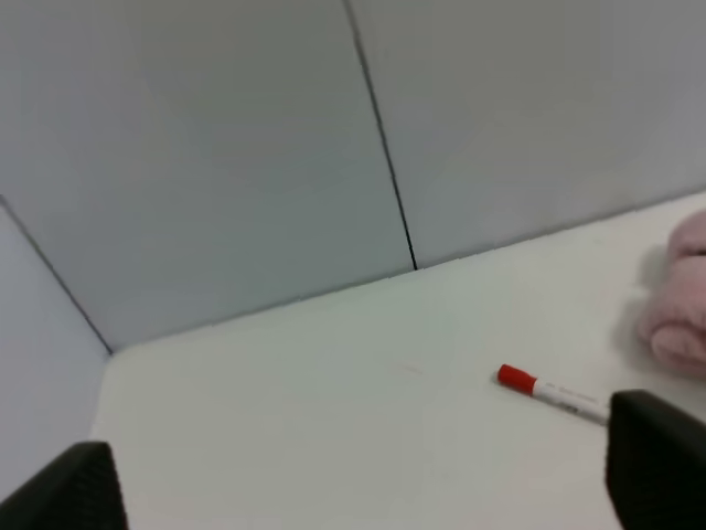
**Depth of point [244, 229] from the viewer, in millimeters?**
810 millimeters

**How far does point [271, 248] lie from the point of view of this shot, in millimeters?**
835 millimeters

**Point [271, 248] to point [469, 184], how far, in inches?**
10.1 inches

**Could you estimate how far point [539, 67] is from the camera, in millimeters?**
735 millimeters

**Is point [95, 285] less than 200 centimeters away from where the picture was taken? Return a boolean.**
true

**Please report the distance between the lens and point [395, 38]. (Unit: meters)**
0.688 meters

